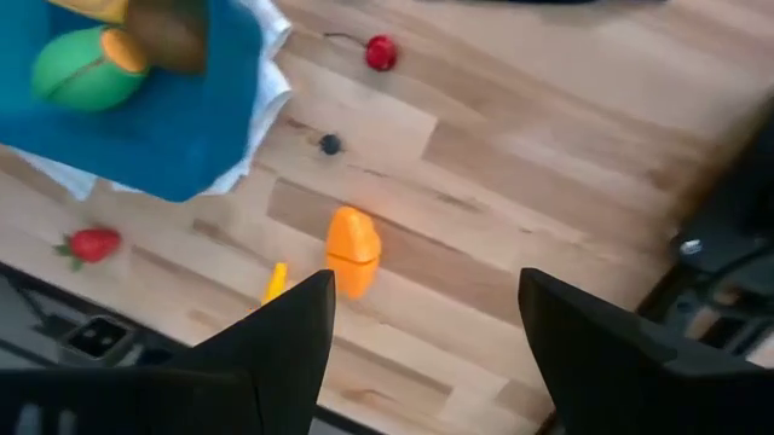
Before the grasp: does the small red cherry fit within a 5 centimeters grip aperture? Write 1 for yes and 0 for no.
1
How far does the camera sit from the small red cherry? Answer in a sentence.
Judging by eye, the small red cherry is 25.3 centimeters from the camera.
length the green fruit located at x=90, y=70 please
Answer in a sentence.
The true length of the green fruit located at x=90, y=70, not its pixel size, is 7.6 centimeters.
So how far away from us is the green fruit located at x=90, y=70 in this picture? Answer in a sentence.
From the viewpoint of this photo, the green fruit located at x=90, y=70 is 24.3 centimeters away.
